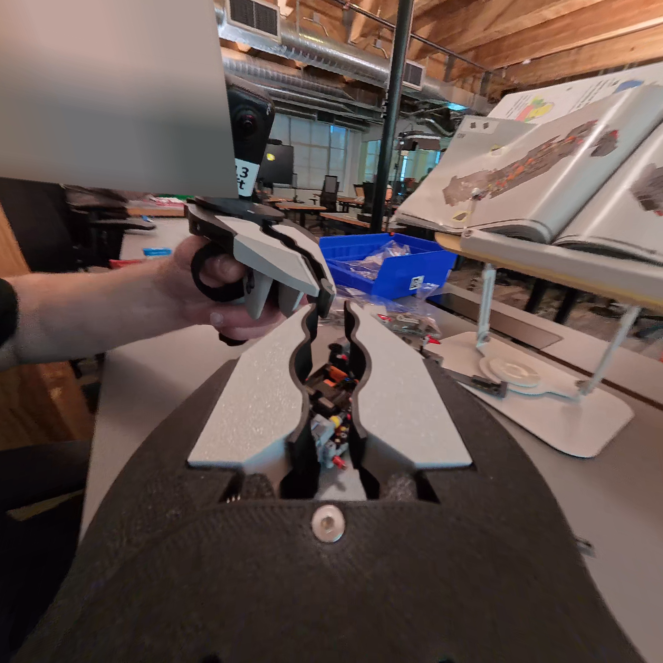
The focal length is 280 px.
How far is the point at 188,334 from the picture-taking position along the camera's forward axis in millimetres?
431

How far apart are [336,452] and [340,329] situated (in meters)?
0.264

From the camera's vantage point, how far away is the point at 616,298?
250 millimetres

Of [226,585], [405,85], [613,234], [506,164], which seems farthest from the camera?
[405,85]

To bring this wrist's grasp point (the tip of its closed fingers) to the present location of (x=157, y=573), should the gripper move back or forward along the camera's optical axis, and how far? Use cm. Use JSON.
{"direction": "back", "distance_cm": 10.9}

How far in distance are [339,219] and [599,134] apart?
2822mm

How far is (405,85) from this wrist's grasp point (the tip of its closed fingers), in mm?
6261

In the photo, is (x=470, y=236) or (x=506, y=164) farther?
(x=506, y=164)

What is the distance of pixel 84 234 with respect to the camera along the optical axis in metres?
1.438

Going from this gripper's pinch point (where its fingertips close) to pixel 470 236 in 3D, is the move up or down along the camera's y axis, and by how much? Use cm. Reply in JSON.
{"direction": "up", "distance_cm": 10.2}

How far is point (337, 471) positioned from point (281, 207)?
14.387 feet

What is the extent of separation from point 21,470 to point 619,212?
2.419 feet

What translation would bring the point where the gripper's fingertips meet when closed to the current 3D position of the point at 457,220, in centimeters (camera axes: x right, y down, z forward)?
(17.5, -13.9, 23.5)

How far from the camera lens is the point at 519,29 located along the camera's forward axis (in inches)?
165.47

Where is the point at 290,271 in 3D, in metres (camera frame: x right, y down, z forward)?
(-0.023, -0.033, 0.154)

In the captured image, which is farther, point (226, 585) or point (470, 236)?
point (470, 236)

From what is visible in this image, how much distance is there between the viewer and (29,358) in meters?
0.320

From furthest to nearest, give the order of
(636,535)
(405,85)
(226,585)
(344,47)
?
1. (405,85)
2. (344,47)
3. (636,535)
4. (226,585)

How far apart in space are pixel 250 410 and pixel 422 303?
50.2cm

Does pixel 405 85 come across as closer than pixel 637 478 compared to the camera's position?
No

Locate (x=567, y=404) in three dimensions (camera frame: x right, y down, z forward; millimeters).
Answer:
(289, 89, 341)

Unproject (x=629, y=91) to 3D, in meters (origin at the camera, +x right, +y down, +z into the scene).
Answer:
(0.320, -0.258, 0.299)

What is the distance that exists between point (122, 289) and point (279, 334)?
27.6 centimetres

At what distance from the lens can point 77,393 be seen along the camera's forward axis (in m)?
0.632

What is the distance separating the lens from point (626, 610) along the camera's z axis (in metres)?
0.174

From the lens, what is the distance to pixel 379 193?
107.6 centimetres

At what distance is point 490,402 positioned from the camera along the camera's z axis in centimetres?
33.4
